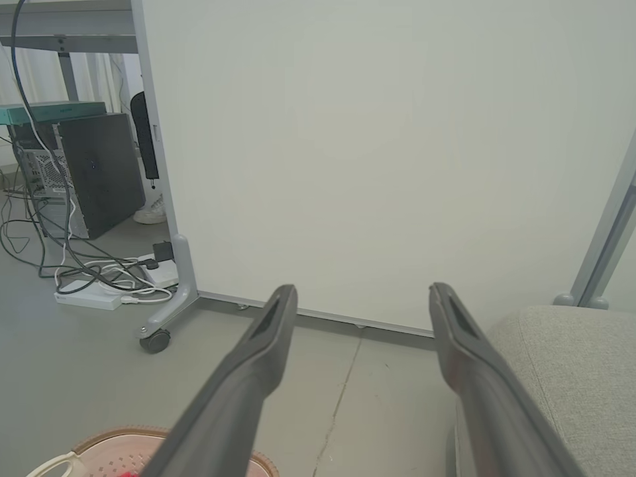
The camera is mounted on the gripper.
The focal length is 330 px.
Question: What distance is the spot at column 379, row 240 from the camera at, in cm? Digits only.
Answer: 74.6

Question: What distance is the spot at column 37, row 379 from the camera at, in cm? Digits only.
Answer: 75.7

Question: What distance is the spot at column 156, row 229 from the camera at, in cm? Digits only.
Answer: 166.6

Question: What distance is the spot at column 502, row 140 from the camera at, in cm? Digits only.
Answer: 59.6

